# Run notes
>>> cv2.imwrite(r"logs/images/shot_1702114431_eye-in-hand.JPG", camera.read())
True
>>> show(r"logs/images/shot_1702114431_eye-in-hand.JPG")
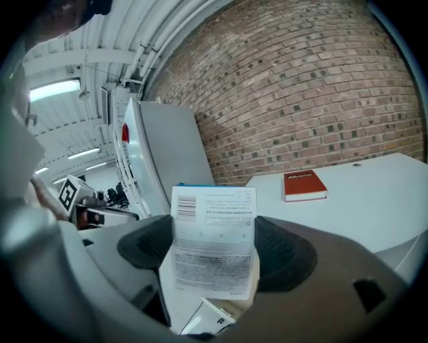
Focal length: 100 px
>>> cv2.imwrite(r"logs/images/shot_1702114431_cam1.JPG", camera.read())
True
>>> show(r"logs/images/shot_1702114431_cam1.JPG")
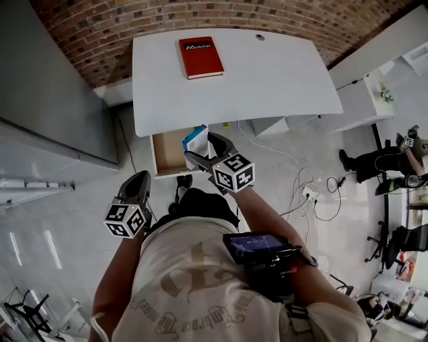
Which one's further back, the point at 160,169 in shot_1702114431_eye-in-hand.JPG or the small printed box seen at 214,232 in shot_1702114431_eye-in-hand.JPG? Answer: point at 160,169 in shot_1702114431_eye-in-hand.JPG
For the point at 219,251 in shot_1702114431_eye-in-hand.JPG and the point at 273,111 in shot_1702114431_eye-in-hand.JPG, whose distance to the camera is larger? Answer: point at 273,111 in shot_1702114431_eye-in-hand.JPG
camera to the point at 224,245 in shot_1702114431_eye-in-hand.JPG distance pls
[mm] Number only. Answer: 84
